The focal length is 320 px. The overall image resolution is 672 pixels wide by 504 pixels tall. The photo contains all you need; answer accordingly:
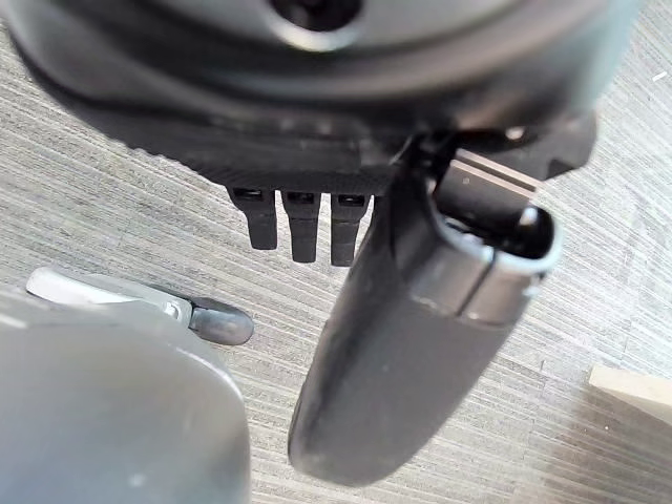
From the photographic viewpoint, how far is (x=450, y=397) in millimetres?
64

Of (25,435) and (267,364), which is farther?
(267,364)

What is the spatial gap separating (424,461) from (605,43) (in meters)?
0.806

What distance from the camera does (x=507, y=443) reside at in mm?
750

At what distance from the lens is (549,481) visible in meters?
0.777

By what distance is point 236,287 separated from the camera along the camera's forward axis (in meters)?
0.586

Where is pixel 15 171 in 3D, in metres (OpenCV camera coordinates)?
(-0.540, -0.148, 0.504)

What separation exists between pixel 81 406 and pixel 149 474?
0.148 feet

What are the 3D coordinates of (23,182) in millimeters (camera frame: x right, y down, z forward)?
(-527, -131, 506)

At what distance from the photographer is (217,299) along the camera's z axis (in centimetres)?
57.6

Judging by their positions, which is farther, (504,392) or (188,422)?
(504,392)

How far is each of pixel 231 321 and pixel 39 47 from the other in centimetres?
53.9

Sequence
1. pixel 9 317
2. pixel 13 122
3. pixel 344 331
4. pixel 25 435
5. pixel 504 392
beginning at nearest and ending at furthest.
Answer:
pixel 344 331
pixel 25 435
pixel 9 317
pixel 13 122
pixel 504 392

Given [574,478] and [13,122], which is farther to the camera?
[574,478]

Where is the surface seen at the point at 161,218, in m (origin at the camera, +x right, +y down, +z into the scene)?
(-0.330, -0.078, 0.554)

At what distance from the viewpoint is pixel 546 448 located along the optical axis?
2.551 ft

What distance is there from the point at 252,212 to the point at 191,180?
508mm

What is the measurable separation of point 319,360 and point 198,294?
1.842 feet

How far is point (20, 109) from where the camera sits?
506mm

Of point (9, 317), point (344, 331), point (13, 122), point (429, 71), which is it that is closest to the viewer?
point (429, 71)

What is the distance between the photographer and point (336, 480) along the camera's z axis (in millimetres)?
84

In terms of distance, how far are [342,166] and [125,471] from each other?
17.4 centimetres

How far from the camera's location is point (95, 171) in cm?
53.1
